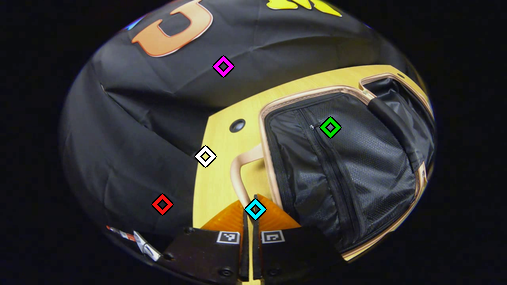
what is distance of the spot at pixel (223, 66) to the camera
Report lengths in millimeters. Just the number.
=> 313
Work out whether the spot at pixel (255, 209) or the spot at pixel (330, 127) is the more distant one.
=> spot at pixel (330, 127)
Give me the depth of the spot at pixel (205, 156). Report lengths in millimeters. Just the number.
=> 311
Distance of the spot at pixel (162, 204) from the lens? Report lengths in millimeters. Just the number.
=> 353
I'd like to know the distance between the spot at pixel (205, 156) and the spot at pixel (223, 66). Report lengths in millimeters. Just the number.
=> 310
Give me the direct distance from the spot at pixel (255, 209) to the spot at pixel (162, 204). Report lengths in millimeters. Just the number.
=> 492
